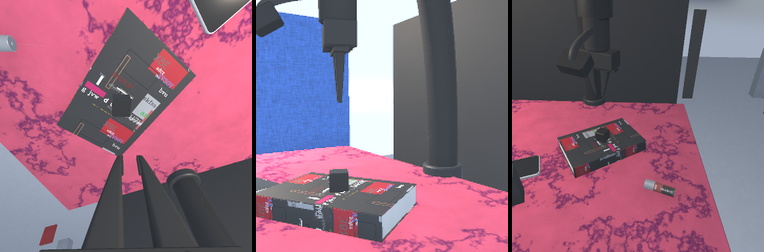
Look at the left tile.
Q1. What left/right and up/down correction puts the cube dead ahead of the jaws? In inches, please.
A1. Left 0.2 in, up 0.3 in

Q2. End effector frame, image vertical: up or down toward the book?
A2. Up

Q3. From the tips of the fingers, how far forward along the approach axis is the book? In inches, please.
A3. 5.2 in

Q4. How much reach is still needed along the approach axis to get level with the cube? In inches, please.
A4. 4.0 in

